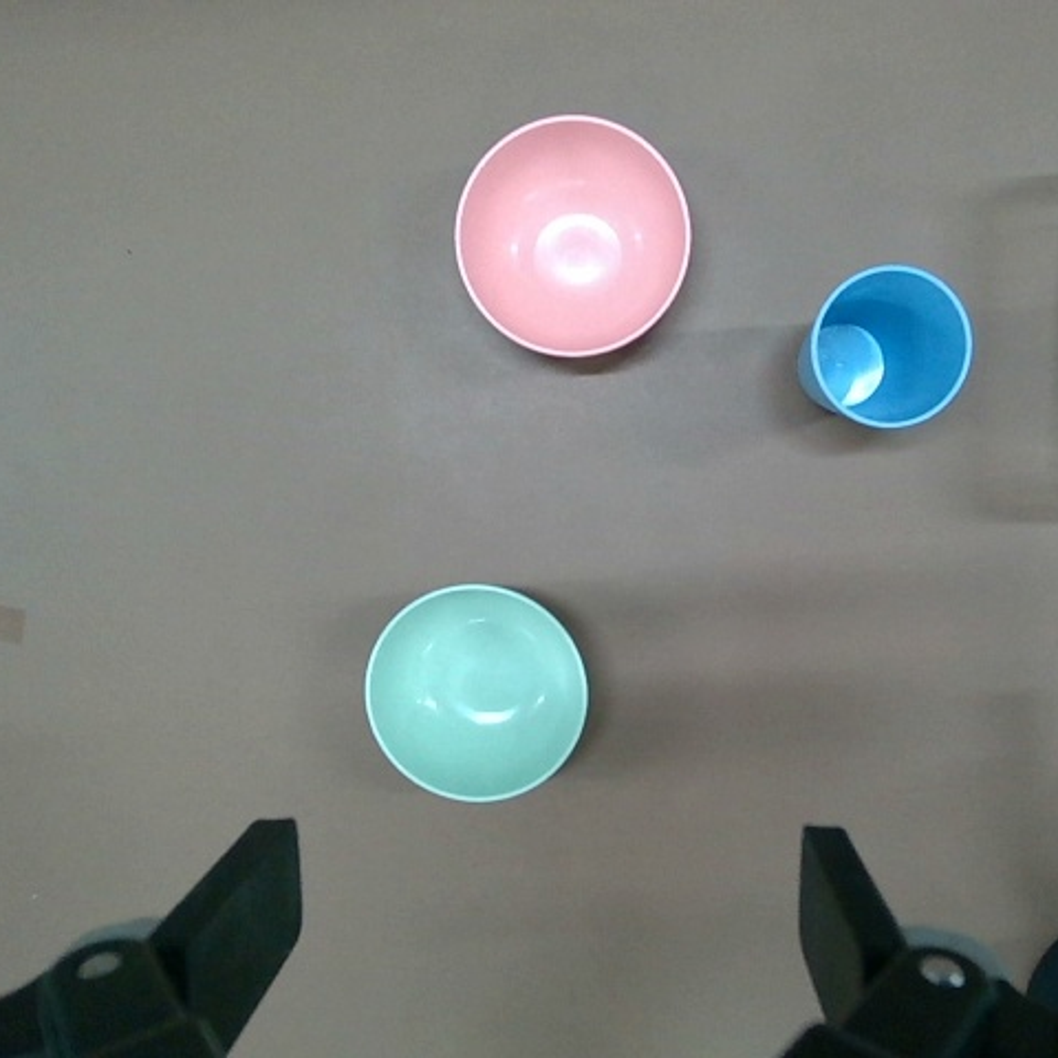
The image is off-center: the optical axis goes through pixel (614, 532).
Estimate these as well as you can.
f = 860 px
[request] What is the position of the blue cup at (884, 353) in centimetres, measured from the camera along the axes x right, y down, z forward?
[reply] (16.9, -11.1, 53.1)
